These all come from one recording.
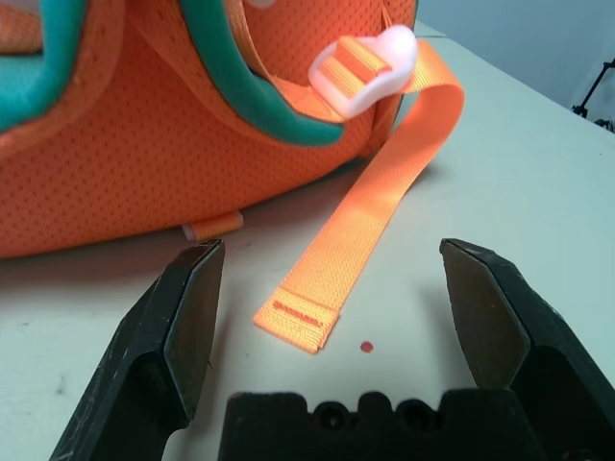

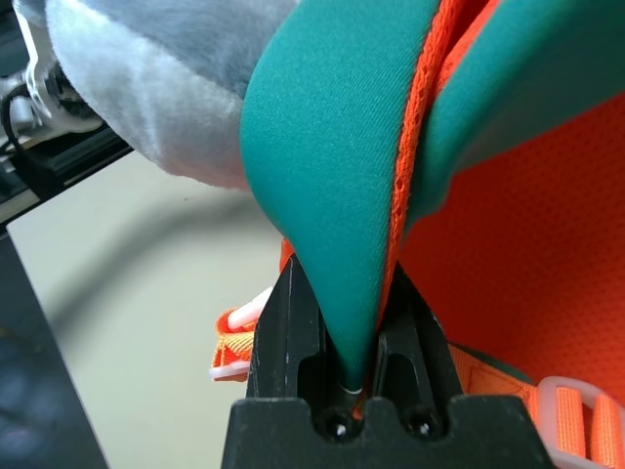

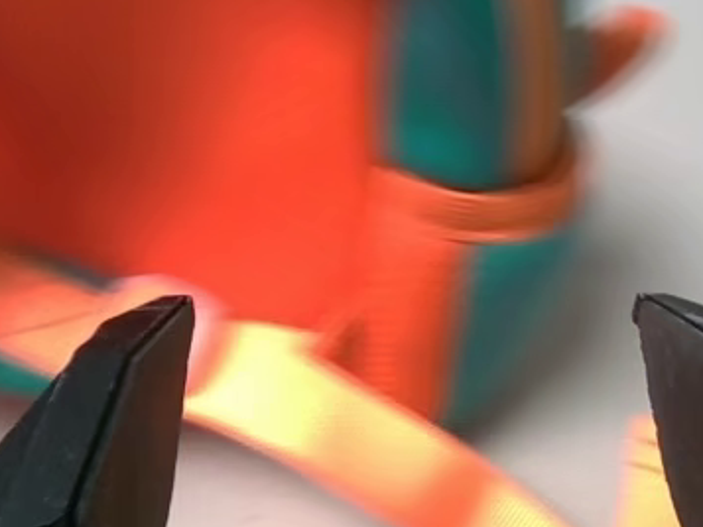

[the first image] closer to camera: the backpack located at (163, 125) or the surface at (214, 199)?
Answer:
the backpack located at (163, 125)
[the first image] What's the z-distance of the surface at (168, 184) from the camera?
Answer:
141 mm
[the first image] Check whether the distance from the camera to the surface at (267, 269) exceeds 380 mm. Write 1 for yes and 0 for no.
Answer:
0
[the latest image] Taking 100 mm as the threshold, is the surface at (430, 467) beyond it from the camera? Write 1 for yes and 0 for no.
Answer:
1
